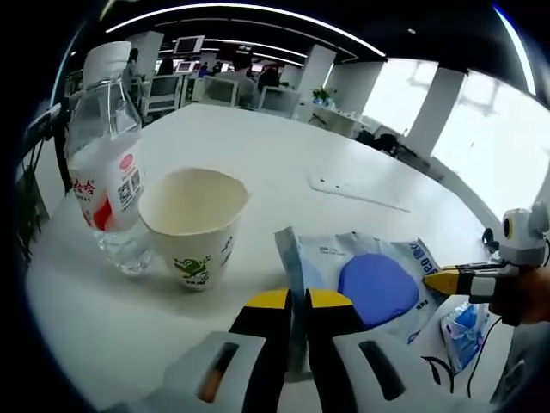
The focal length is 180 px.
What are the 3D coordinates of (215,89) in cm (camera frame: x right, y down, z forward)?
(-88.5, -139.6, 159.2)

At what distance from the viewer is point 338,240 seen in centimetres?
17.4

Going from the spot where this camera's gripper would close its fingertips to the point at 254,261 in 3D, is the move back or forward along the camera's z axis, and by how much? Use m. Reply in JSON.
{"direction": "forward", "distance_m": 0.053}

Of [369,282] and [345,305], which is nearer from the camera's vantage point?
[345,305]

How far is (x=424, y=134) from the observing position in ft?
7.058

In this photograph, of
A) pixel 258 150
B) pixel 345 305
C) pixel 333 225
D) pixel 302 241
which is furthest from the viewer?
pixel 258 150

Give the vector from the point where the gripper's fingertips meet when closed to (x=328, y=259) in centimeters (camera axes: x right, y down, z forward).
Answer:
(3.4, -0.9, 3.1)

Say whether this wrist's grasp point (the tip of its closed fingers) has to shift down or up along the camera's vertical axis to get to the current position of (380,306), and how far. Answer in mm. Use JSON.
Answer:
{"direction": "down", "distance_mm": 31}

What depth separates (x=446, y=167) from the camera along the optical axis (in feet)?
5.992

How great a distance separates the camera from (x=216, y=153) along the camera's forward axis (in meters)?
0.325

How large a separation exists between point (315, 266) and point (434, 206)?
67.3 centimetres

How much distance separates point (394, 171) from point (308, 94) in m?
5.171

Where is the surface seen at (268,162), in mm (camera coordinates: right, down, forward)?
(-49, -101, 355)

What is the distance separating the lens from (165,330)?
0.093 metres

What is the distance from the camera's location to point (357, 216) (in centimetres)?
30.3

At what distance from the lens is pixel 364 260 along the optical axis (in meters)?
0.164

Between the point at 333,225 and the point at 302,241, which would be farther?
the point at 333,225

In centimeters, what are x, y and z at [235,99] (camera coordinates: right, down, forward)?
(-63.8, -126.7, 168.6)

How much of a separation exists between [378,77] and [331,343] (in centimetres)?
497.7

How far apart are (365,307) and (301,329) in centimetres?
5.9

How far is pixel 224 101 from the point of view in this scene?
1692 millimetres

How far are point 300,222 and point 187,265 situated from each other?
0.544 feet

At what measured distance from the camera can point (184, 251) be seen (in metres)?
0.089

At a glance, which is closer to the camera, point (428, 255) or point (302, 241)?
point (302, 241)

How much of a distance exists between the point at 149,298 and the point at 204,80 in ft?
7.652

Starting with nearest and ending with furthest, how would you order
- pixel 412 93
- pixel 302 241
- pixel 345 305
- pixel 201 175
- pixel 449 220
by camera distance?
pixel 345 305 → pixel 201 175 → pixel 302 241 → pixel 449 220 → pixel 412 93

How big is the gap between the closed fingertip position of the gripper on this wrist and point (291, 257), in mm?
22
